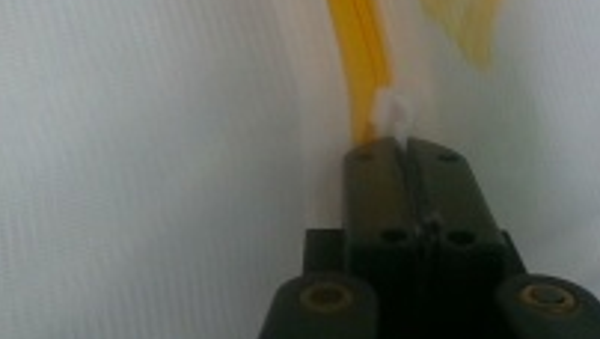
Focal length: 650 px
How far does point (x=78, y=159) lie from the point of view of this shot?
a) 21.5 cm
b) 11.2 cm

b

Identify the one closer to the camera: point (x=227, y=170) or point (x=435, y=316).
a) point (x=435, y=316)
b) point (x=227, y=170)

a

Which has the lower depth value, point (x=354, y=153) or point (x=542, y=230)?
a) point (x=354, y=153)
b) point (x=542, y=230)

a

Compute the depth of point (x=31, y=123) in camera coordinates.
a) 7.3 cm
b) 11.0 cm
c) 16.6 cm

b

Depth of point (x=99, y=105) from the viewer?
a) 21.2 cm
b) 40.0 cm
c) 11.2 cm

c

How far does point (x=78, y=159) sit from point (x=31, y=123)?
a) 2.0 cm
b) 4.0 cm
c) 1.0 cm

c

